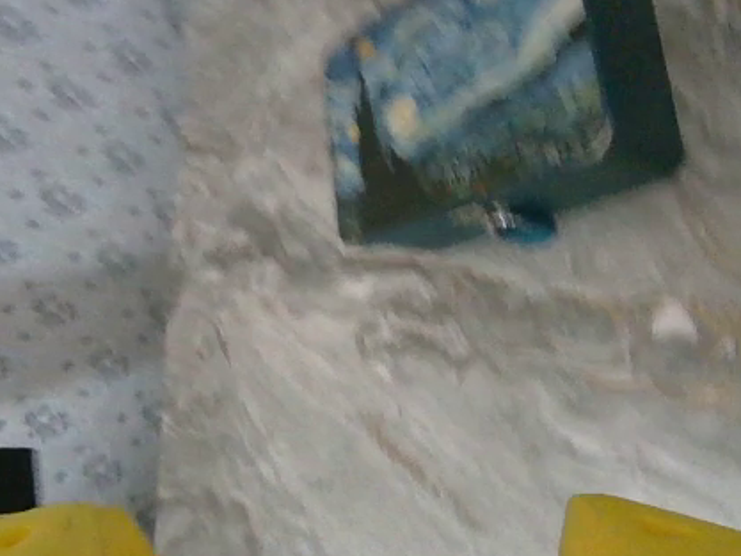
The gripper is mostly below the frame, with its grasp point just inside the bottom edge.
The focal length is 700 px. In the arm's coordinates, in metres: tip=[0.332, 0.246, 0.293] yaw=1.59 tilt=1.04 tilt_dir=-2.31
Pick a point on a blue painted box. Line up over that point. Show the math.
Blue painted box: at (501, 75)
Where the gripper would land: right of the image
Offset right in the image ≈ -0.108 m
Offset up in the image ≈ 0.170 m
Image right, in the arm's axes = (cos(yaw), sin(yaw)) = (cos(1.59), sin(1.59)) = (-0.019, 1.000)
Image up, in the arm's axes = (-sin(yaw), cos(yaw)) = (-1.000, -0.019)
Move = offset right · image right + offset up · image up = -0.108 · (-0.019, 1.000) + 0.170 · (-1.000, -0.019) = (-0.168, -0.111) m
Goal = tip + move = (0.332, 0.246) + (-0.168, -0.111) = (0.164, 0.135) m
Length of the move = √((-0.168)² + (-0.111)²) = 0.201 m
Lined up to begin with (within 0.02 m)? 0.201 ≥ 0.02, so no
